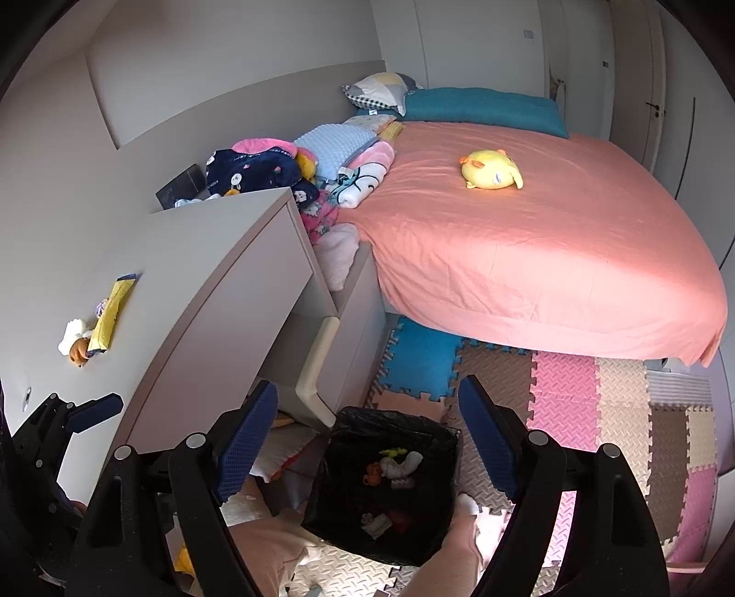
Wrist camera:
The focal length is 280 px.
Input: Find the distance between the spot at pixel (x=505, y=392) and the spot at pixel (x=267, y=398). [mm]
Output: 928 millimeters
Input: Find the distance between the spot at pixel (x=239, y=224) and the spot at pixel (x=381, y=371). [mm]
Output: 767 millimeters
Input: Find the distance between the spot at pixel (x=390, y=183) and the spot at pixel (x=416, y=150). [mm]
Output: 367 millimeters
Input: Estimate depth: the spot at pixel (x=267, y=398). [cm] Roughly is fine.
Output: 10 centimeters
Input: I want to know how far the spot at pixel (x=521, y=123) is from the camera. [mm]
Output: 1262 millimeters
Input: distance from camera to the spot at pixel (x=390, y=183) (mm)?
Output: 910 millimeters
